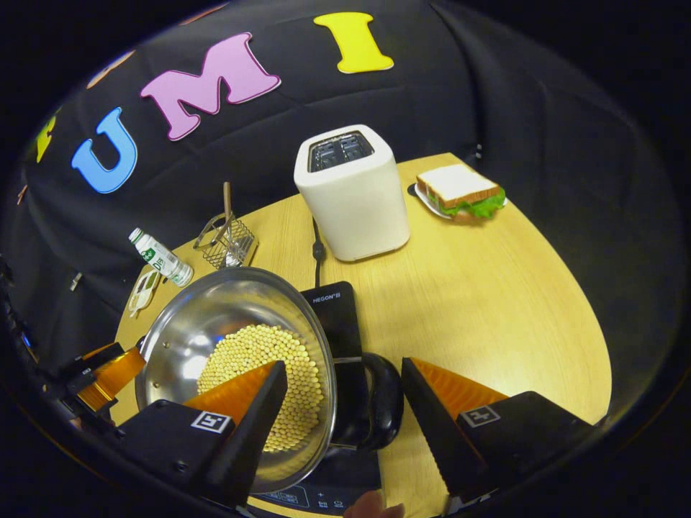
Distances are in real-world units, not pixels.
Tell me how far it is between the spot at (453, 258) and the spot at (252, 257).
387 millimeters
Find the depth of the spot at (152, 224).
625 millimeters
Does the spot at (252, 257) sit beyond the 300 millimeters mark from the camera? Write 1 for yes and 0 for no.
1
